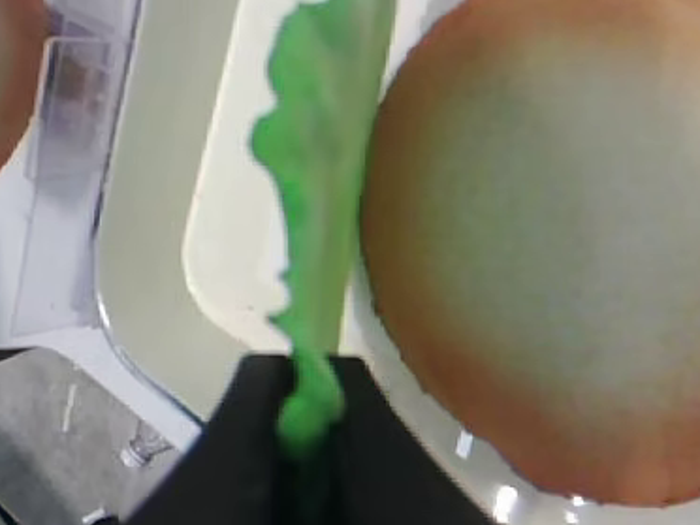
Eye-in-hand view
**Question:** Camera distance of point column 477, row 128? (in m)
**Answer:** 0.180 metres

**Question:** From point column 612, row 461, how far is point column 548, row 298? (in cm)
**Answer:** 3.2 centimetres

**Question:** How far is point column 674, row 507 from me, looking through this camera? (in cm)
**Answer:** 18.4 centimetres

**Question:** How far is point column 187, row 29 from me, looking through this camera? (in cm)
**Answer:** 22.2 centimetres

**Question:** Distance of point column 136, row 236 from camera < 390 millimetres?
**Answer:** yes

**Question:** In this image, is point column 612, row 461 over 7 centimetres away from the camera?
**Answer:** yes

